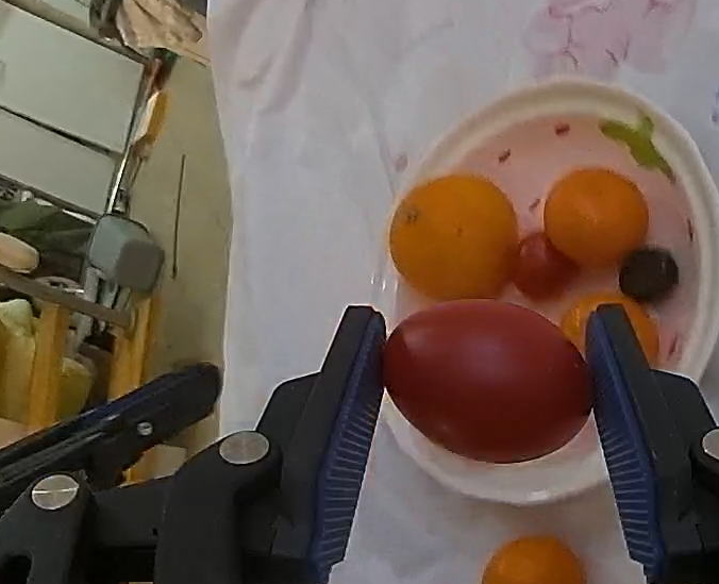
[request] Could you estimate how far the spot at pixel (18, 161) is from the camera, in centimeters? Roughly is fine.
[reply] About 227 cm.
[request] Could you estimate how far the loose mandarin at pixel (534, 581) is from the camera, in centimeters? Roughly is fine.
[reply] About 24 cm.
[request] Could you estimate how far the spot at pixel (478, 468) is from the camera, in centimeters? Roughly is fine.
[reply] About 29 cm.
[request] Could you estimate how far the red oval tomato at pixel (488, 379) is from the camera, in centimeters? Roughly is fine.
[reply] About 11 cm.
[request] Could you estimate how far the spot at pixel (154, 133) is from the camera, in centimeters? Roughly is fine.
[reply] About 243 cm.
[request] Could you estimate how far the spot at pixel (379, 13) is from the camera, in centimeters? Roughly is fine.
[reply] About 44 cm.
